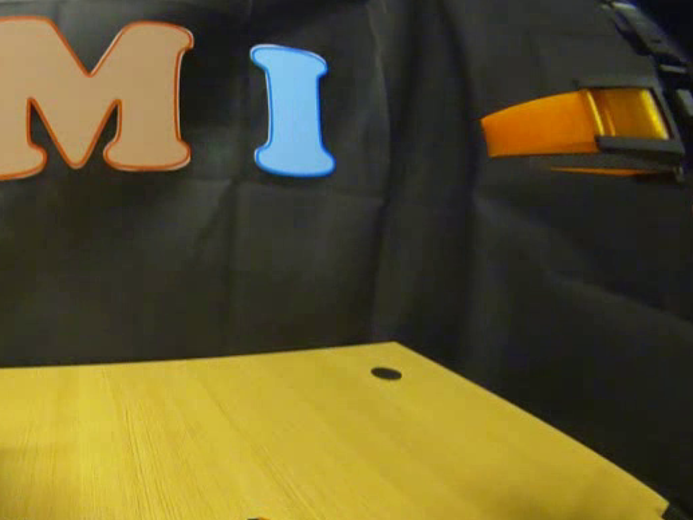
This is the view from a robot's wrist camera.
What's the z-distance of the wooden desktop at 223,444 from the camera, in inches? Answer in a sentence. -> The scene depth at the wooden desktop at 223,444 is 15.5 inches.
Figure out whether the spot at pixel 87,190 or the spot at pixel 373,450 is nearer the camera. Answer in a sentence. -> In the depth comparison of the spot at pixel 373,450 and the spot at pixel 87,190, the closer one is the spot at pixel 373,450.
Which is farther from the spot the photo was taken from, the spot at pixel 380,181 or the spot at pixel 394,485? Answer in a sentence. -> Of the spot at pixel 380,181 and the spot at pixel 394,485, the more remote from the camera is the spot at pixel 380,181.
